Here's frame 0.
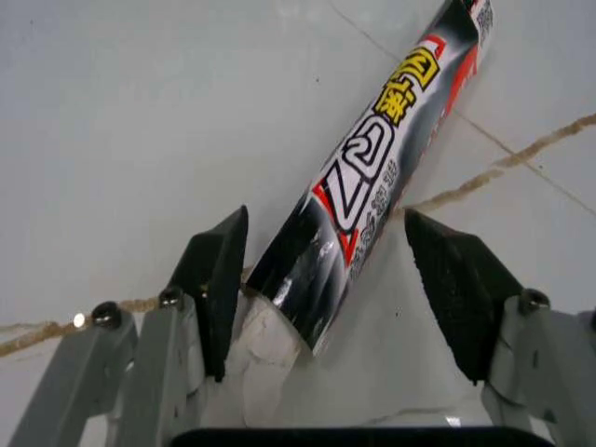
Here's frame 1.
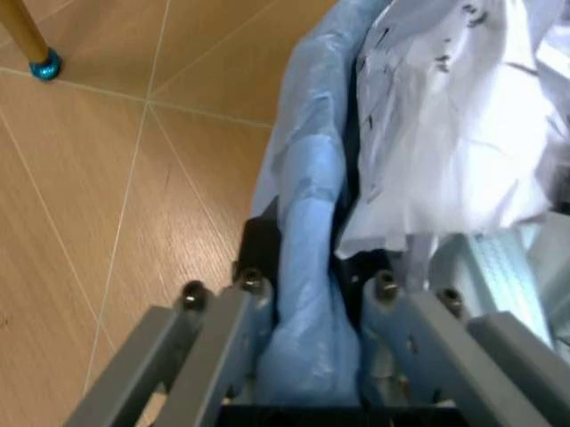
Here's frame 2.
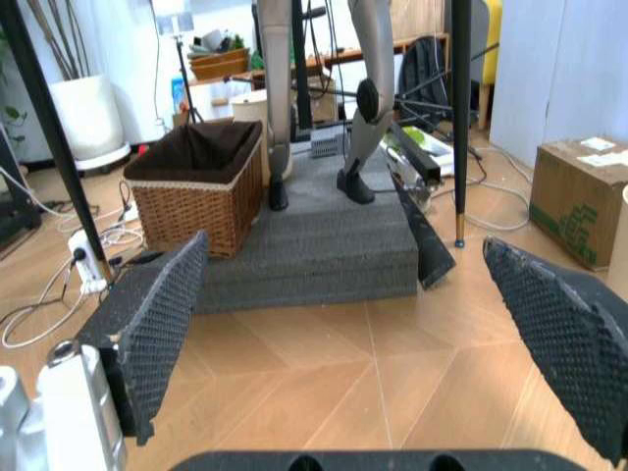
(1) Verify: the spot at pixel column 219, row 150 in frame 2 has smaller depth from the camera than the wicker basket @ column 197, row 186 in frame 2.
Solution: no
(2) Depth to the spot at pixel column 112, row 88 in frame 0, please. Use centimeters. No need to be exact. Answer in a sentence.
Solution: The spot at pixel column 112, row 88 in frame 0 lies at roughly 17 cm from the camera.
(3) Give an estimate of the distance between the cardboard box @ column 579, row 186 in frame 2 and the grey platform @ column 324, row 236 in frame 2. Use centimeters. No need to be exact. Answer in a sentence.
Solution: The straight-line distance between the cardboard box @ column 579, row 186 in frame 2 and the grey platform @ column 324, row 236 in frame 2 is 74 cm.
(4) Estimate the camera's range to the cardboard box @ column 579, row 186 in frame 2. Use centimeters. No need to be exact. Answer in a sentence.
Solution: The range from the camera to the cardboard box @ column 579, row 186 in frame 2 is 90 cm.
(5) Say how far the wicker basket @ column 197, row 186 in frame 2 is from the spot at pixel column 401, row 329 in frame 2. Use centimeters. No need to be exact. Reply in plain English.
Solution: Straight-line distance, the wicker basket @ column 197, row 186 in frame 2 to the spot at pixel column 401, row 329 in frame 2: 62 cm.
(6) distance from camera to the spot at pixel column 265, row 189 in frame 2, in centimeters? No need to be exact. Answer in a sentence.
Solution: From where the picture was taken, the spot at pixel column 265, row 189 in frame 2 is about 131 cm away.
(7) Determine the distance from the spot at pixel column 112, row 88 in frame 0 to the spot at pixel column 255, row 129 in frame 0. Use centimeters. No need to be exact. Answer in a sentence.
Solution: The segment joining the spot at pixel column 112, row 88 in frame 0 and the spot at pixel column 255, row 129 in frame 0 has a length of 9 cm.
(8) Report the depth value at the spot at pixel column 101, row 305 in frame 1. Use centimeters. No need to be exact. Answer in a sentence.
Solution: Relative to the camera, the spot at pixel column 101, row 305 in frame 1 sits at a depth of 30 cm.
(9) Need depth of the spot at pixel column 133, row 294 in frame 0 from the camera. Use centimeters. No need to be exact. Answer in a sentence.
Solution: Relative to the camera, the spot at pixel column 133, row 294 in frame 0 sits at a depth of 12 cm.
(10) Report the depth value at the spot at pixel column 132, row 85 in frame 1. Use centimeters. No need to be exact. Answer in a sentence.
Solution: The camera is separated from the spot at pixel column 132, row 85 in frame 1 by 34 cm.
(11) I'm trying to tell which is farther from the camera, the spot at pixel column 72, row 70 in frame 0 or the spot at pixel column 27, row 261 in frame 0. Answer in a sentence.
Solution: Comparing the spot at pixel column 72, row 70 in frame 0 with the spot at pixel column 27, row 261 in frame 0, the object at greater depth is the spot at pixel column 72, row 70 in frame 0.
